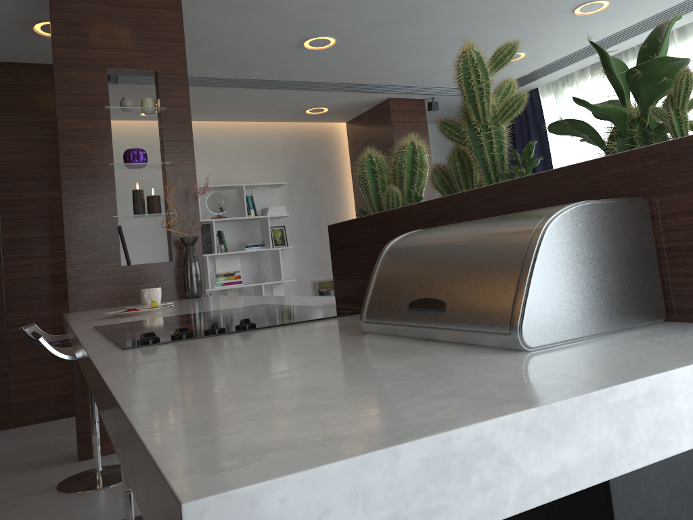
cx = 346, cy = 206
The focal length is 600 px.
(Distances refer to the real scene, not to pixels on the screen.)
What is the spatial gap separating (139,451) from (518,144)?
690cm

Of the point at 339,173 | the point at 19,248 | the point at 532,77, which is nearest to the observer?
the point at 19,248

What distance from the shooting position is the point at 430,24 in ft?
14.6

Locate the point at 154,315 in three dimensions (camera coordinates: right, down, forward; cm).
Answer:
(-63, 36, 196)

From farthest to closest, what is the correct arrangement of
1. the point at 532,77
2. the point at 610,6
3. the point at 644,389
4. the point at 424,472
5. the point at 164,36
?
the point at 532,77, the point at 610,6, the point at 164,36, the point at 644,389, the point at 424,472

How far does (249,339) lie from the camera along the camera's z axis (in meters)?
0.97

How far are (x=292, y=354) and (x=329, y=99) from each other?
5.60 metres

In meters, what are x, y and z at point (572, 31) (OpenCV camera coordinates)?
(1.87, -1.44, 4.93)

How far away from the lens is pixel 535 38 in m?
5.02

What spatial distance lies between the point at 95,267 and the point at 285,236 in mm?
3684

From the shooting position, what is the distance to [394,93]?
618cm

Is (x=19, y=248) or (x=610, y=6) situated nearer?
(x=19, y=248)

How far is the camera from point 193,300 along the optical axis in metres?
3.00

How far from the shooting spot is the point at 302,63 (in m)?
5.00

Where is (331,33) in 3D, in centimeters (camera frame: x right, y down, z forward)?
(-11, -128, 442)

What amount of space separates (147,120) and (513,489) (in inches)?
255

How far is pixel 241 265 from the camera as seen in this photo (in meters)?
6.61

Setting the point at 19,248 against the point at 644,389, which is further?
the point at 19,248

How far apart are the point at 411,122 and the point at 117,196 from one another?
125 inches

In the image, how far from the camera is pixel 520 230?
65cm

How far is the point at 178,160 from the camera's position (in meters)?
3.50

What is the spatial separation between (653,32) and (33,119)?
441cm

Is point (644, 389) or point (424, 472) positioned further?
point (644, 389)
